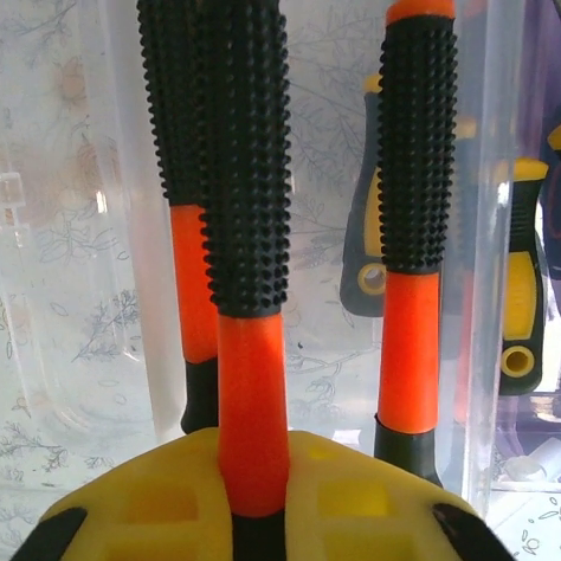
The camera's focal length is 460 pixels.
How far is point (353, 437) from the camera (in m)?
0.228
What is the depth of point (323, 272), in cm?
20.9
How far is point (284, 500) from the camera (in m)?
0.074
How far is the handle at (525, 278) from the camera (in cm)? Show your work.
True size ≈ 5.9 cm
Opposite edges: (520, 393), (531, 159)
Size in the image = sqrt((531 - 520)^2 + (393 - 159)^2) = 234 px
Distance from the camera = focal length * true size / size in the image = 460 * 5.9 / 234 = 11.6 cm
